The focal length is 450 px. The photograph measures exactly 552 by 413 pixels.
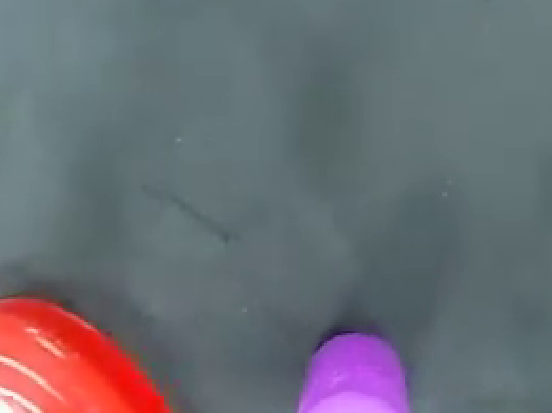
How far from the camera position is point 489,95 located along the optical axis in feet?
0.47

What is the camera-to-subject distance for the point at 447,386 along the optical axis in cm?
14.2

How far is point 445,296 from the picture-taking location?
14.4 centimetres

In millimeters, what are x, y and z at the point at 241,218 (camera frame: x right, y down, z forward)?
(-12, 4, 160)

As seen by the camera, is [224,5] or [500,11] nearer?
[500,11]

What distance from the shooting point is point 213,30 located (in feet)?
0.55

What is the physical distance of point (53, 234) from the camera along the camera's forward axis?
17.7 cm

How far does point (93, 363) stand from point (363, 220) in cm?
11.7

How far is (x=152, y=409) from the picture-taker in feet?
0.52

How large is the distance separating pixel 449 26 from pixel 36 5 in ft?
0.64

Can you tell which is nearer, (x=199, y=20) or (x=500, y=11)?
(x=500, y=11)

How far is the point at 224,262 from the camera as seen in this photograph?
0.528 ft

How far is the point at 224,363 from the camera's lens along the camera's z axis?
0.522ft

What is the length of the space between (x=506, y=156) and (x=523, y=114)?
0.71 inches

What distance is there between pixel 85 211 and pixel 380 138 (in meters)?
0.12

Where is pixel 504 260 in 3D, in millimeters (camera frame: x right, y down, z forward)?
(80, 17, 141)

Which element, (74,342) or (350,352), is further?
(74,342)

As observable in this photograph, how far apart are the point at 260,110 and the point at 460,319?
104 mm

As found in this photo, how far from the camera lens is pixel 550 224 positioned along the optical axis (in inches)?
5.43

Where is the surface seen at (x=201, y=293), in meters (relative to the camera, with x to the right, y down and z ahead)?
(-0.028, 0.032, 0.162)

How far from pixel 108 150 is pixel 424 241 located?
127 millimetres
